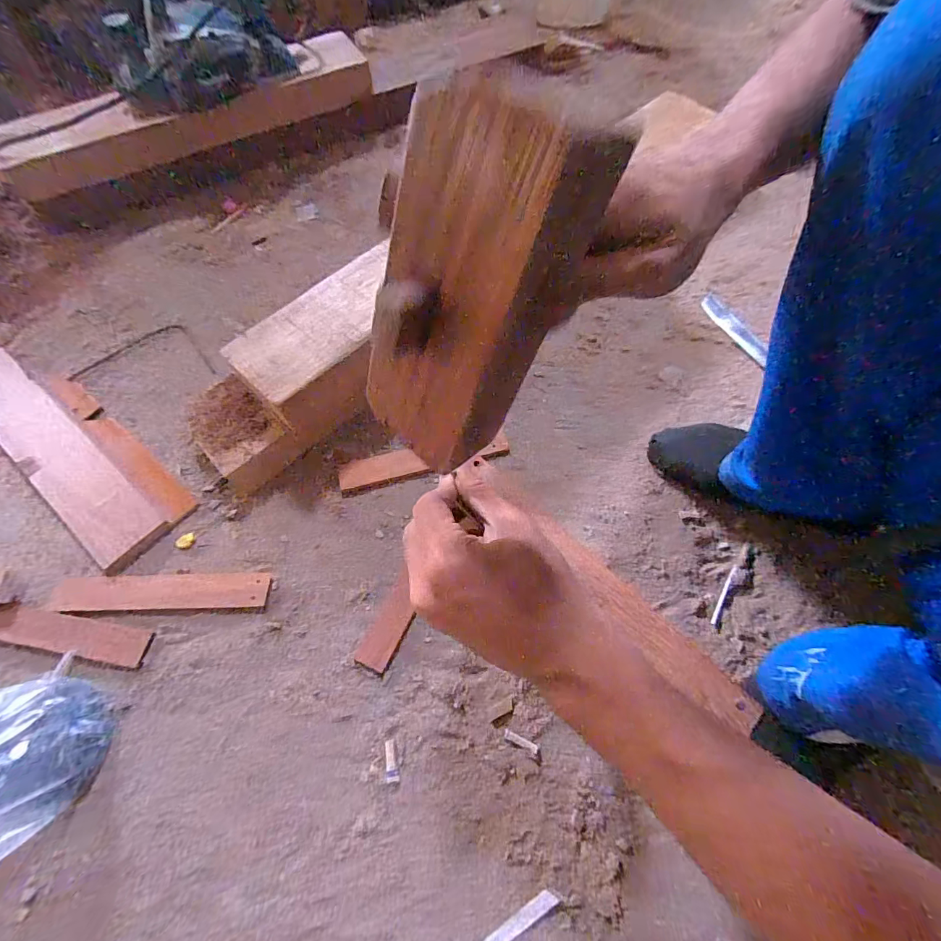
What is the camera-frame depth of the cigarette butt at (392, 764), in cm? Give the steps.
Edge pixels: (391, 738), (392, 784)
True size parallel to the image plane ≈ 4.3 cm
Size in the image = √((392 − 391)² + (784 − 738)²) = 46 px
Focal length ≈ 420 px
Distance from the camera = focal length × true size ÷ size in the image = 420 × 4.3 ÷ 46 = 39.3 cm
